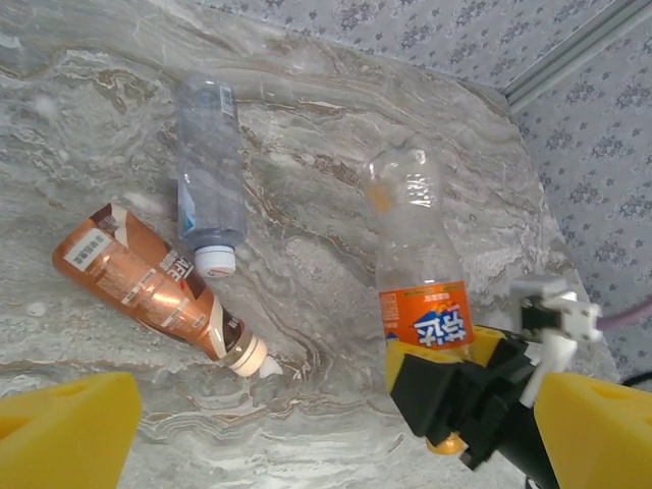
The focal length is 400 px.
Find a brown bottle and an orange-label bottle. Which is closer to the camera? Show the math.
Brown bottle: pixel (143, 285), depth ≈ 26.6 cm
Orange-label bottle: pixel (423, 306), depth ≈ 29.8 cm
Depths: 26.6 < 29.8
Answer: brown bottle
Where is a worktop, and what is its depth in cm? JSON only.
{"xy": [306, 92], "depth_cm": 49.6}
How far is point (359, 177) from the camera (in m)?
0.488
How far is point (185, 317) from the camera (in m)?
0.281
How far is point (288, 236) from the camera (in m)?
0.405
